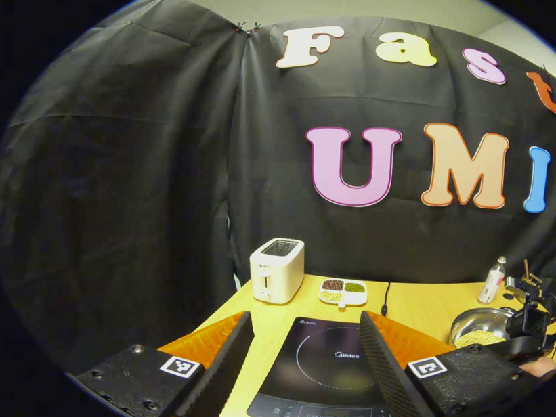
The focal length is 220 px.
(1) Point (414, 170): more than 40 cm from the lens or not?
Solution: yes
(2) Compare the depth of point (231, 163) and point (329, 159). Which is farther?
Solution: point (231, 163)
(3) What's the distance from my viewpoint to point (315, 212) (cm)?
Solution: approx. 74.9 cm
